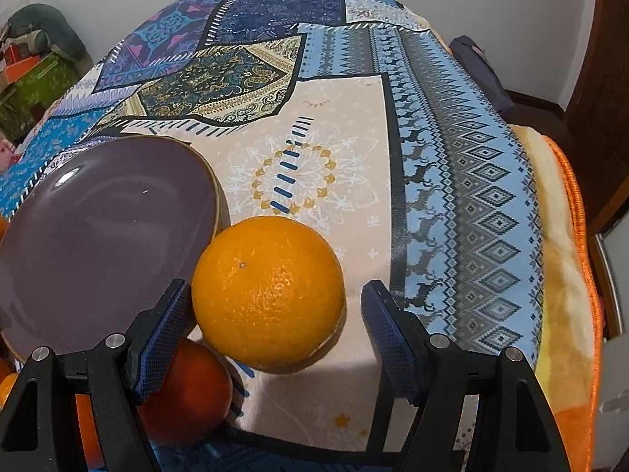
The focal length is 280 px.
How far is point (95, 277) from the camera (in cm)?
14.9
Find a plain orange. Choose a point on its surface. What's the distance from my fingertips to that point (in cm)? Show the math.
Where the fingertips would meet: pixel (277, 292), depth ~ 12.9 cm
Plain orange: pixel (267, 293), depth ~ 8.8 cm
Forward = object depth - fingertip depth = 8.8 - 12.9 = -4.1 cm
Right of the fingertips ~ -0.4 cm
Down from the fingertips ~ -1.1 cm
Straight-line distance = sqrt(forward**2 + right**2 + down**2) = sqrt((-4.1)**2 + (-0.4)**2 + (-1.1)**2) = 4.3 cm
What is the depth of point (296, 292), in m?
0.09
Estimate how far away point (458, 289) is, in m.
0.11
